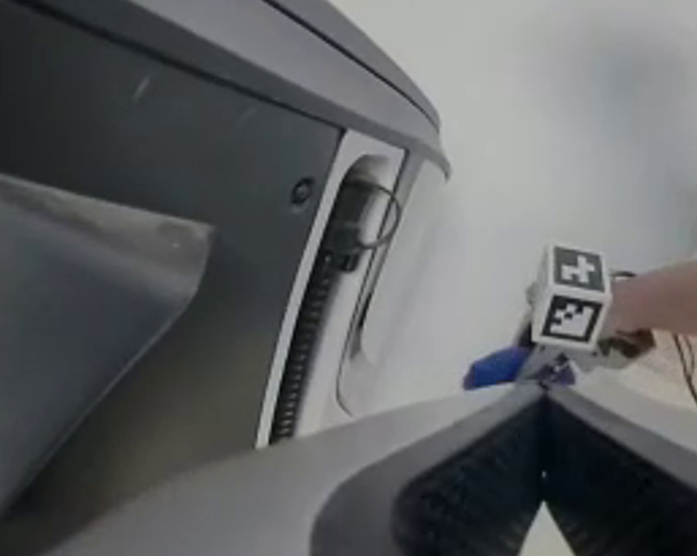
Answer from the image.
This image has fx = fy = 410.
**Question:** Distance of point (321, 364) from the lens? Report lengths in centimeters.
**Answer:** Point (321, 364) sits about 32.3 cm away.

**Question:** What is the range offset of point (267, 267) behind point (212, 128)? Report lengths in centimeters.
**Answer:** Estimated 6.5 cm.

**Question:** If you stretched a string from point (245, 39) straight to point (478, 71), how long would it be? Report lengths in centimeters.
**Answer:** Roughly 60.2 cm.

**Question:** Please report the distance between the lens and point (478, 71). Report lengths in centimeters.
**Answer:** It's about 61.6 cm away.

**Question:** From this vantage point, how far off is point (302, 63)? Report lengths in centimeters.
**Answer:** It's roughly 16.7 cm from the lens.

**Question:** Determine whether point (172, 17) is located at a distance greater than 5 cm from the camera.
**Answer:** Yes.

